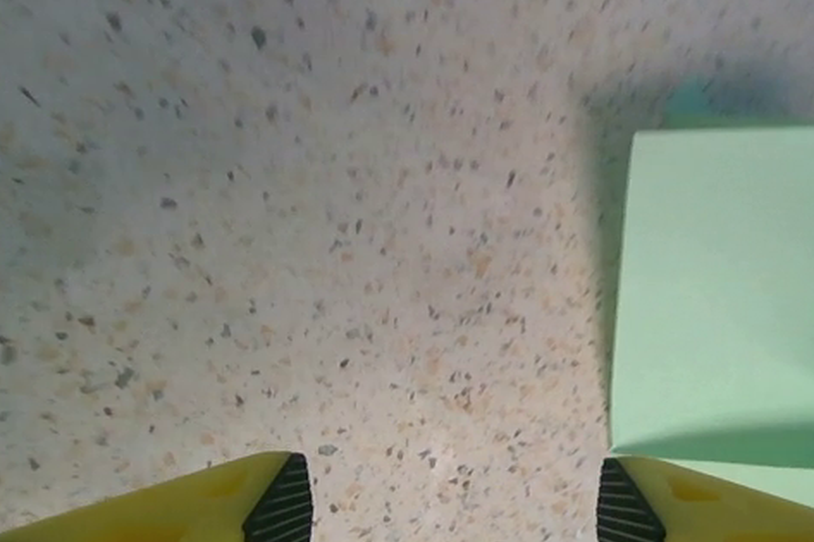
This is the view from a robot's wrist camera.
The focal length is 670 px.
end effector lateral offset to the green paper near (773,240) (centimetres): right 9.0
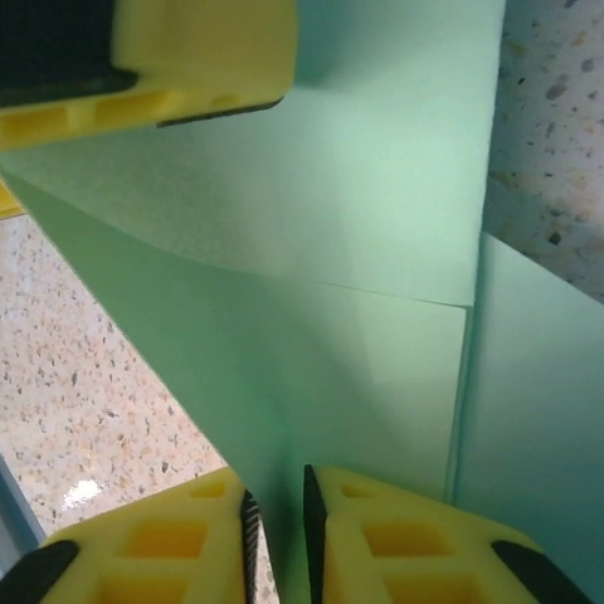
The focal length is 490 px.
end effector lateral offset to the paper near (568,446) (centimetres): right 4.7
